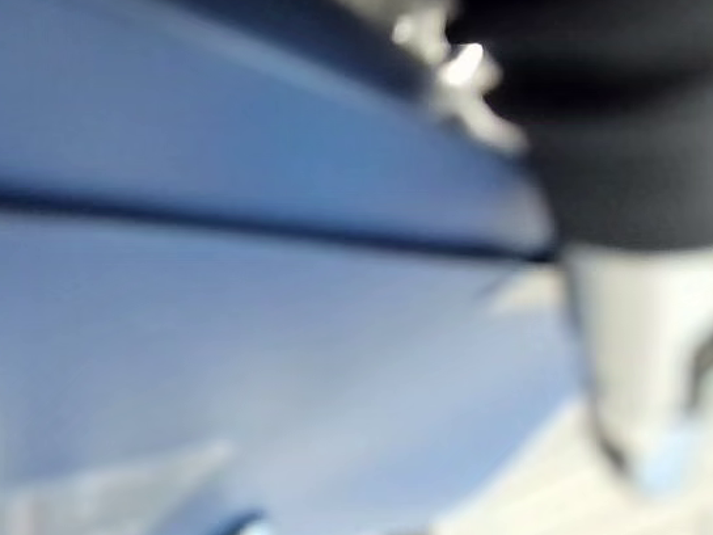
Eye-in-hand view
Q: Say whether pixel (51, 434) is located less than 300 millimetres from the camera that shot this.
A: Yes
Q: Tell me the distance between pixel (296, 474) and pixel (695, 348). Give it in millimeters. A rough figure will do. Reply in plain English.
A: Pixel (296, 474) and pixel (695, 348) are 171 millimetres apart.
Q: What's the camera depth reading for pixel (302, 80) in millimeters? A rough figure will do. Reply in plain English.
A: In this image, the depth of pixel (302, 80) is roughly 82 millimetres.
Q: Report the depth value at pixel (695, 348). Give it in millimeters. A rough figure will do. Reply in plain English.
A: The distance between the lens and pixel (695, 348) is 155 millimetres.
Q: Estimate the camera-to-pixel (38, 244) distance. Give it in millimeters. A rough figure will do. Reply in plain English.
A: Pixel (38, 244) is at a depth of 78 millimetres.
